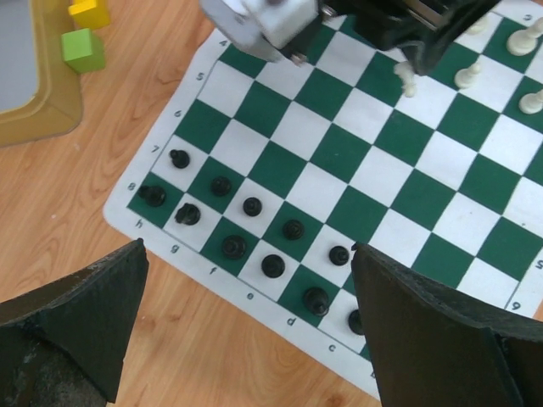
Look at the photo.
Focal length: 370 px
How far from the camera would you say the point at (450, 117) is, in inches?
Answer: 11.9 inches
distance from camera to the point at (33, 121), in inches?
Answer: 11.1 inches
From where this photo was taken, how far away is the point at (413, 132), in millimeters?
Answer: 301 millimeters
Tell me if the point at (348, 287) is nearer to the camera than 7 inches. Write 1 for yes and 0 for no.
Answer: 0
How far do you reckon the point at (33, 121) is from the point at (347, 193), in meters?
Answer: 0.258 meters
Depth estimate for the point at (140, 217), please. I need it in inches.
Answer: 12.0 inches
